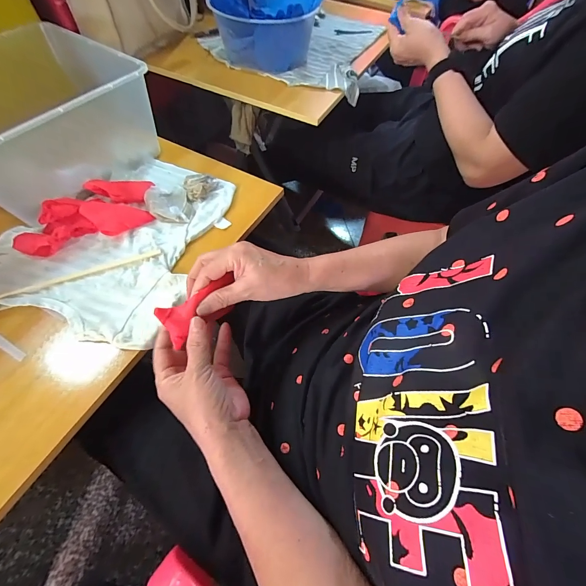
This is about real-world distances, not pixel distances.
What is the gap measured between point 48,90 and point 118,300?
517 mm

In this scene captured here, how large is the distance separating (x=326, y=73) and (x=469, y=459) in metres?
0.75

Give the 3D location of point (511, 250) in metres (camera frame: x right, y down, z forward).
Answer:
(0.153, -0.030, 0.203)

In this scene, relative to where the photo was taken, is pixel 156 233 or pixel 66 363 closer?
pixel 66 363

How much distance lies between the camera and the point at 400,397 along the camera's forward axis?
205 mm

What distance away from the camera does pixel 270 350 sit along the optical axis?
1.417ft

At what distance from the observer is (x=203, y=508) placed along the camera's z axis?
0.33 metres

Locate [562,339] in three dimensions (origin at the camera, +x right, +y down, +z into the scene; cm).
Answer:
(13.8, 2.3, 14.9)

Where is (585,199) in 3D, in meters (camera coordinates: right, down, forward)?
(0.184, -0.059, 0.178)

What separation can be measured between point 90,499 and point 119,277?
2.075ft

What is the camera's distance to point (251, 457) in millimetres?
286

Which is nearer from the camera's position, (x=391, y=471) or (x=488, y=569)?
(x=488, y=569)

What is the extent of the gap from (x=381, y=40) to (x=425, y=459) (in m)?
0.92

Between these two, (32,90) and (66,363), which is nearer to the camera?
(66,363)

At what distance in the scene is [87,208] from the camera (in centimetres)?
46.8

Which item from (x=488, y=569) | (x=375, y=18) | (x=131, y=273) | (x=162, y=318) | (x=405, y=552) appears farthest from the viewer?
(x=375, y=18)

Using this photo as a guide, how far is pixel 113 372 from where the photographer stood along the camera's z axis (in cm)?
38.9

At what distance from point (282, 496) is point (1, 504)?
0.919 ft

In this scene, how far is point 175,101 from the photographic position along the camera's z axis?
100.9cm

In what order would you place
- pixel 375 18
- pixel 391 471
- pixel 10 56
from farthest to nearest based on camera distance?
pixel 375 18
pixel 10 56
pixel 391 471

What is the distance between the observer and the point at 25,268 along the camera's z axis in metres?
0.46

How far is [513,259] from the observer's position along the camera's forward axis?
0.20m

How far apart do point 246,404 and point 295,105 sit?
559 millimetres
